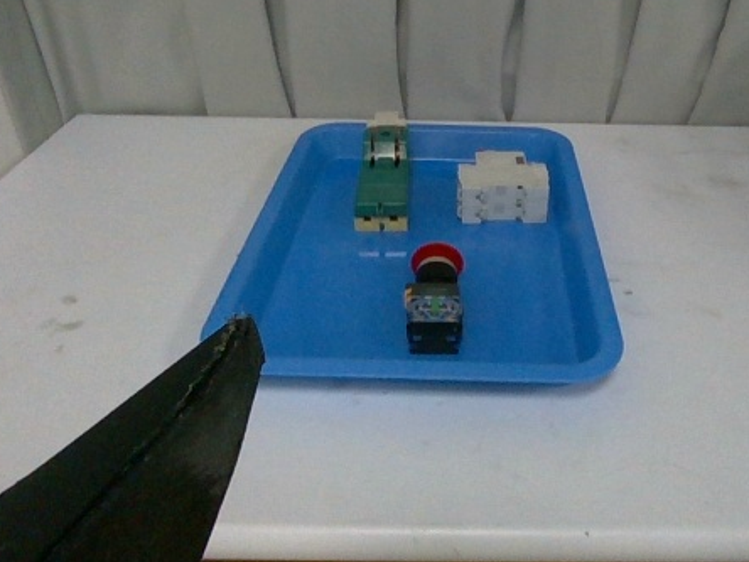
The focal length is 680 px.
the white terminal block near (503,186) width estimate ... 8 cm
